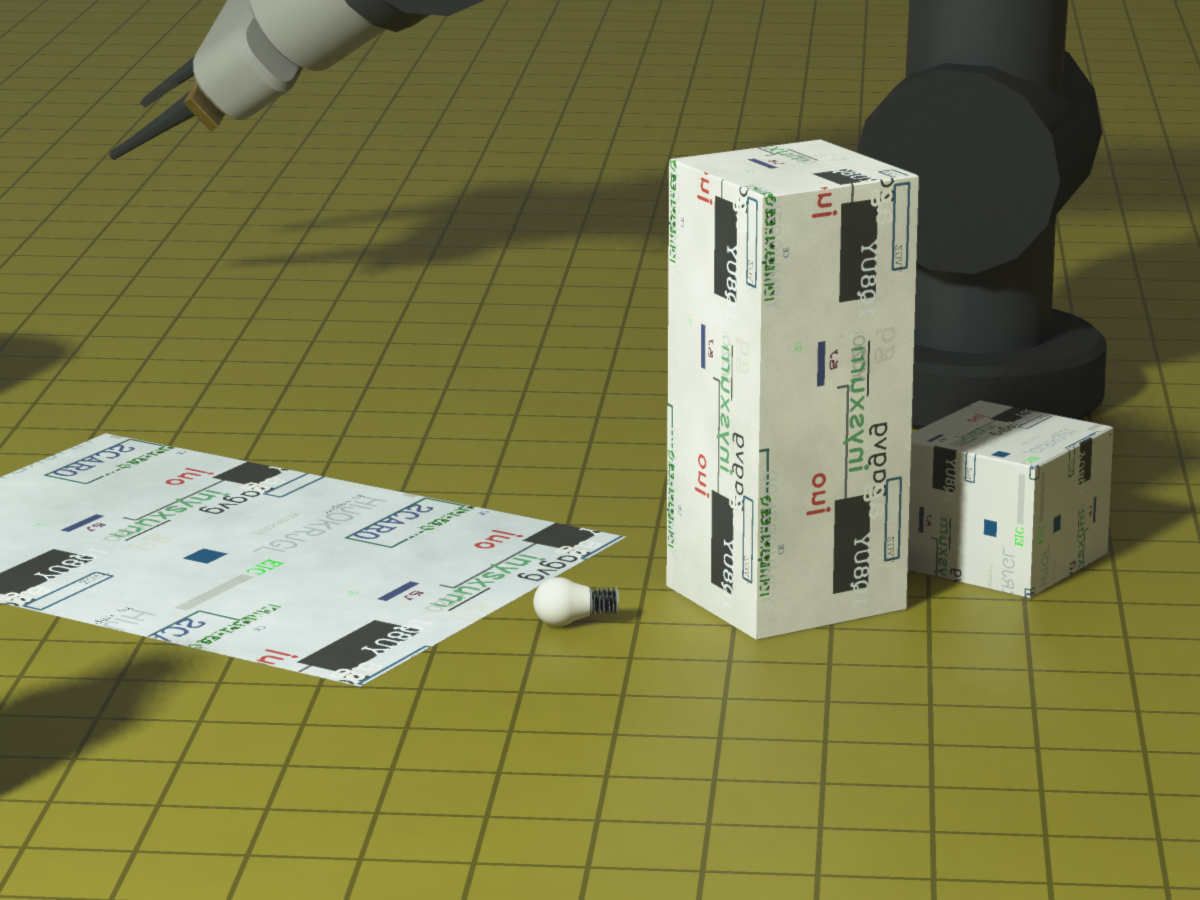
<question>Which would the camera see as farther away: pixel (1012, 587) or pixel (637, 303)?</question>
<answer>pixel (637, 303)</answer>
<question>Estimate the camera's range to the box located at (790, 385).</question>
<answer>4.7 ft</answer>
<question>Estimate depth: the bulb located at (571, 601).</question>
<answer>4.8 ft</answer>
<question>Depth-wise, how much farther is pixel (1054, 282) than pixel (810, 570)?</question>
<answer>1.7 ft</answer>
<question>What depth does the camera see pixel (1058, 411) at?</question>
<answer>5.7 ft</answer>
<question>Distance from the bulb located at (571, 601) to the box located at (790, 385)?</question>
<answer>0.4 ft</answer>
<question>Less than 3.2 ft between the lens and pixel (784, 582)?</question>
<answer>no</answer>
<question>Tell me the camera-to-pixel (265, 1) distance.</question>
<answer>5.9 ft</answer>
